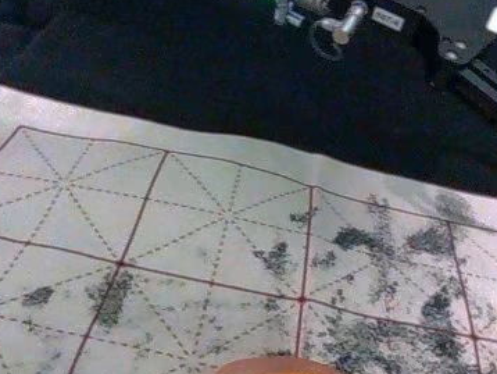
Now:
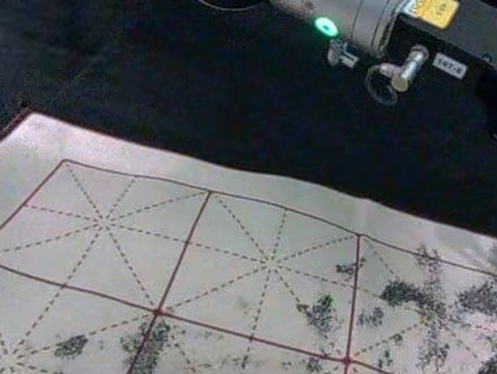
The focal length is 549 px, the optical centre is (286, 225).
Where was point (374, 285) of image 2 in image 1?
[326, 232]
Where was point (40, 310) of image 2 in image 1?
[6, 266]
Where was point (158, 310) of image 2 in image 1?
[121, 262]
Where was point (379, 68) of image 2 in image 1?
[321, 23]
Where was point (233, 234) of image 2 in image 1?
[191, 189]
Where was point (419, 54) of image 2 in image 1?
[359, 8]
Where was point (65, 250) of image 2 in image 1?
[27, 210]
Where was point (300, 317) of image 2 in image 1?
[257, 263]
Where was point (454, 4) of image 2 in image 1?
out of view
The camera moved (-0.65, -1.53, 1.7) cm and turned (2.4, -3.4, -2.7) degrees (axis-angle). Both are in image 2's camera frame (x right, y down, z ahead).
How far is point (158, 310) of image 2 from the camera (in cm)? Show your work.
Match in image 1: (121, 262)
Lens distortion: small
Corrected for the turn = (121, 262) rotated by (-2.4, 3.4, 2.7) degrees = (153, 277)
Parallax in y = 277 - 310 = -33 px
Pixels from centre = 277 - 225 = 52 px
Depth = (focal length · move down - pixels from centre · move ahead) / parallax = (549 · (-1.53) - 52 · 1.7) / (-33) = (-839.97 - 88.4) / (-33) = -928.37 / (-33) = 28.1 cm
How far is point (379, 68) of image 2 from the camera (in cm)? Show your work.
Match in image 1: (321, 23)
Lens distortion: small
Corrected for the turn = (321, 23) rotated by (-2.4, 3.4, 2.7) degrees = (362, 50)
Parallax in y = 50 - 68 = -18 px
Pixels from centre = 50 - 225 = -175 px
Depth = (focal length · move down - pixels from centre · move ahead) / parallax = (549 · (-1.53) - (-175) · 1.7) / (-18) = (-839.97 - (-297.5)) / (-18) = -542.47 / (-18) = 30.1 cm
